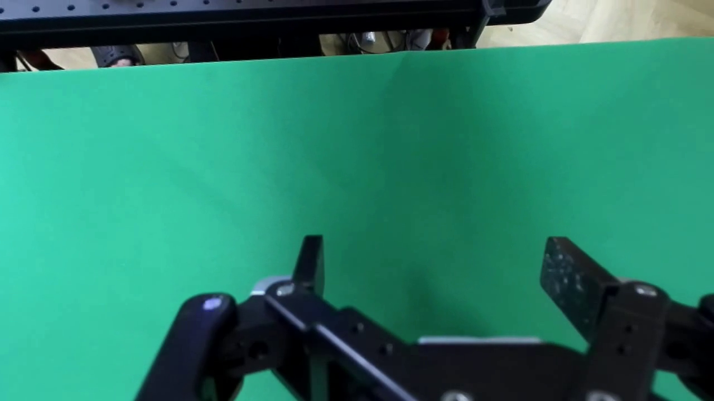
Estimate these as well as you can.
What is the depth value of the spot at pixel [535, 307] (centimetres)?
About 31.4 centimetres.
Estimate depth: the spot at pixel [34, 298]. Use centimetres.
It's roughly 29.3 centimetres from the lens.
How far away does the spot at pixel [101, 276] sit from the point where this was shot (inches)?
Somewhere near 11.8 inches.
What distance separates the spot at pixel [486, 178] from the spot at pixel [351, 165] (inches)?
approx 4.5 inches
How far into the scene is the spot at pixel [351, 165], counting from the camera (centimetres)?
34.3 centimetres, roughly.
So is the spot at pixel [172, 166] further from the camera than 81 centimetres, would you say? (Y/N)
N.
